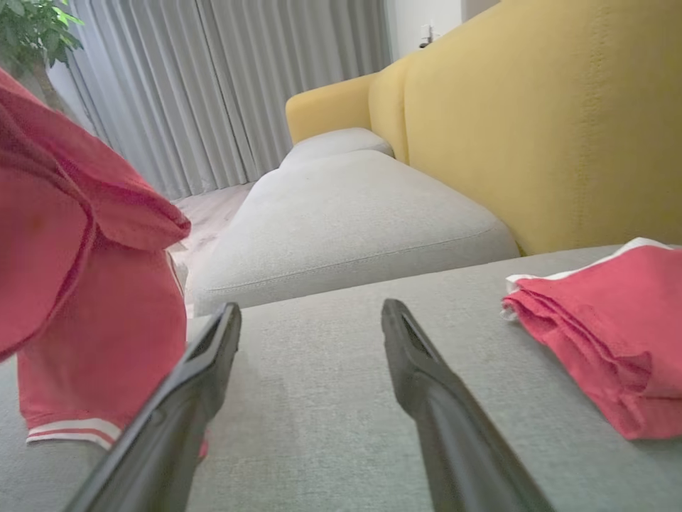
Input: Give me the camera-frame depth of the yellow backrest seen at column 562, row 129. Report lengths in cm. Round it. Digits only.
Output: 49
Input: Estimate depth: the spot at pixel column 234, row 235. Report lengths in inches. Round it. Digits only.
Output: 29
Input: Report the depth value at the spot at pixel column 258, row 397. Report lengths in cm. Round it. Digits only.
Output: 24
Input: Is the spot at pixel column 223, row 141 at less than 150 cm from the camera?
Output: no
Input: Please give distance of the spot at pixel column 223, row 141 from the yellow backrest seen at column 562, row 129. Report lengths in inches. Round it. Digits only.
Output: 133
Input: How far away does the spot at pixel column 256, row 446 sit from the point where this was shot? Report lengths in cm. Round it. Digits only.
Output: 20
